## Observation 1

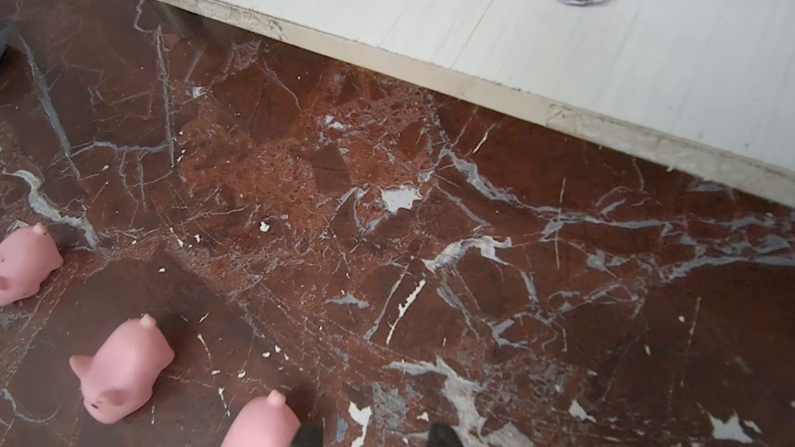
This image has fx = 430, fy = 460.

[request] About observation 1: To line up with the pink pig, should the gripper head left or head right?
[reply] Left
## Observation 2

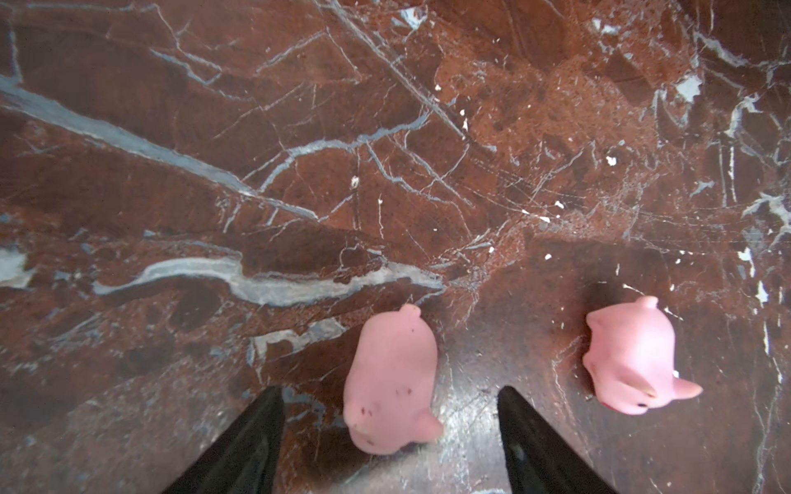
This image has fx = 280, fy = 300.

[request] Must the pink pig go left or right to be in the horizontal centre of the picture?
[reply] Left
